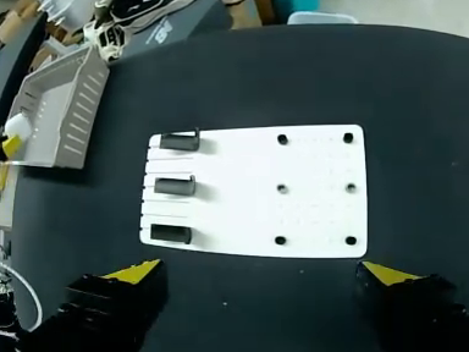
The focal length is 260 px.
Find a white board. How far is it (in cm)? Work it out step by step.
Location: (265, 190)
Opposite edges: (254, 128), (254, 254)
Size in pixels = 254 - 128 = 126 px
Physical size ≈ 15.7 cm
Depth = focal length × physical size / size in pixels = 260 × 15.7 / 126 = 32.4 cm
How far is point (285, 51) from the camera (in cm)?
35.9
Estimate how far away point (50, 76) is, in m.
0.450
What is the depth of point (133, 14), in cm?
55.6
